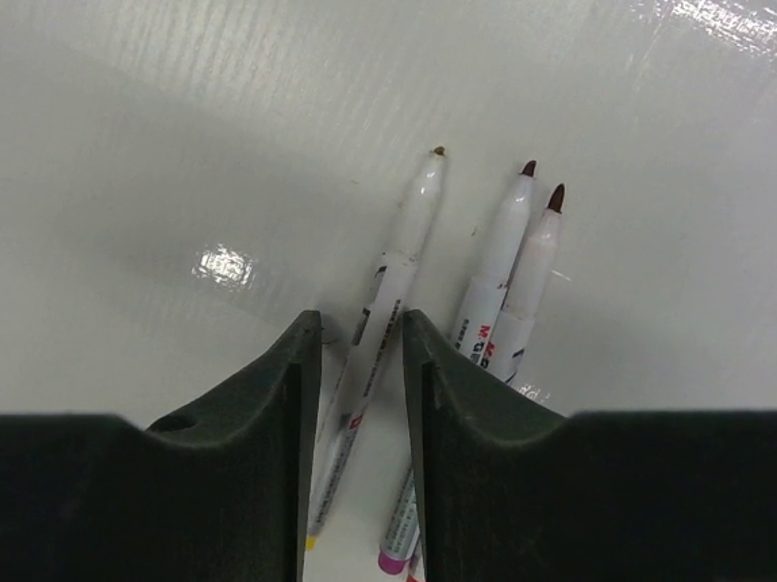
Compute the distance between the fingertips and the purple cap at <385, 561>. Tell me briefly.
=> About 8.1 centimeters from the purple cap at <385, 561>.
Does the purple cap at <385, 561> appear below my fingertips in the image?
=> Yes.
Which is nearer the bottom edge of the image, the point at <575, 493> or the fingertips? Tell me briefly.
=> The point at <575, 493> is nearer the bottom of the image than the fingertips.
